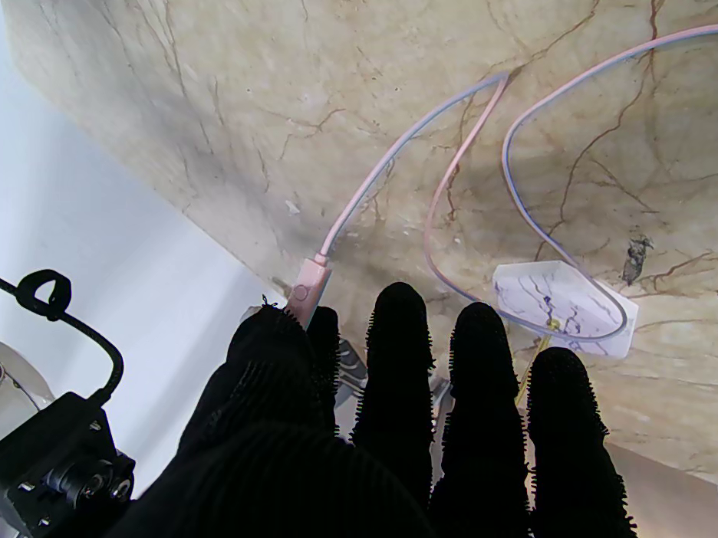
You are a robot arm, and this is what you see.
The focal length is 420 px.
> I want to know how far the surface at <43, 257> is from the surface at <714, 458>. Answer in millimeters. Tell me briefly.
Straight-line distance, the surface at <43, 257> to the surface at <714, 458>: 1668 millimeters.
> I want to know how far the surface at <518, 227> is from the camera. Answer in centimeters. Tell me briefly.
The surface at <518, 227> appears at a camera distance of 24.2 centimeters.
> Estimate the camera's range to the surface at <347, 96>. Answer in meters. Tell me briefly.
From the viewpoint of this photo, the surface at <347, 96> is 0.240 meters away.
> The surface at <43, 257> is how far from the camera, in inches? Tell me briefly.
The surface at <43, 257> lies at roughly 53.9 inches from the camera.
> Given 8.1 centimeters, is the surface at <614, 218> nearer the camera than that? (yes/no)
No
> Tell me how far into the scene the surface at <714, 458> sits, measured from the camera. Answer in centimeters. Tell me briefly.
The surface at <714, 458> has a depth from the camera of 33.2 centimeters.
